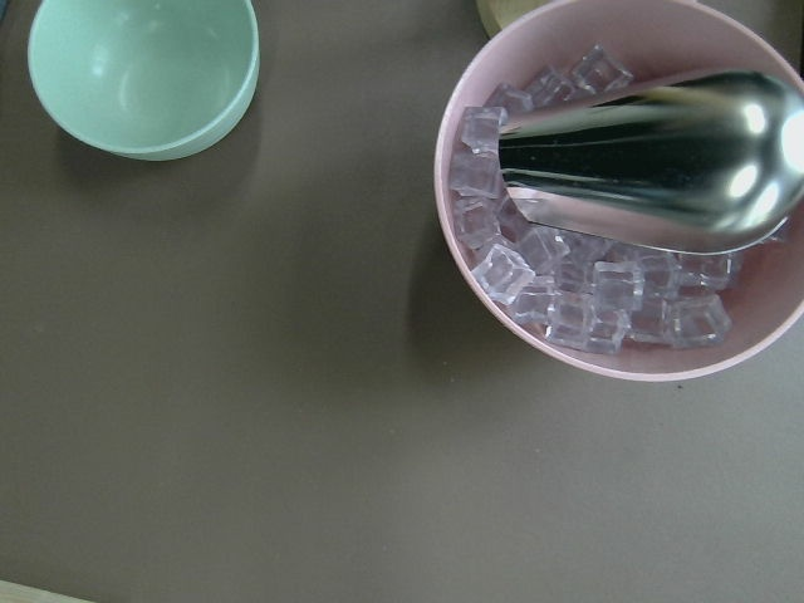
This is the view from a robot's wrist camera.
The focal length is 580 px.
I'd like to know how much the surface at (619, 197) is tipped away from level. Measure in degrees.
49
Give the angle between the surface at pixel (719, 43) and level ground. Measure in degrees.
63
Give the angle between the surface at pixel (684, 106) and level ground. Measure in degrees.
24
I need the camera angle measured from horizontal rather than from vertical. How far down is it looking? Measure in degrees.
82
